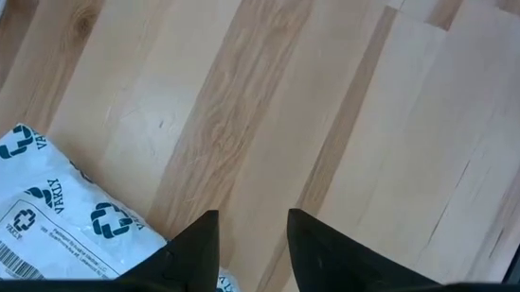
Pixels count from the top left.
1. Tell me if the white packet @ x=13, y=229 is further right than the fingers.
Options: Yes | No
No
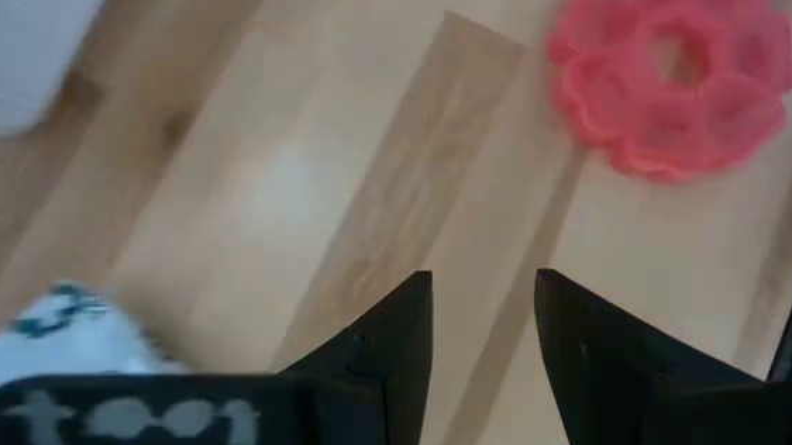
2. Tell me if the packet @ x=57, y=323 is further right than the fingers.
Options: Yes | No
No
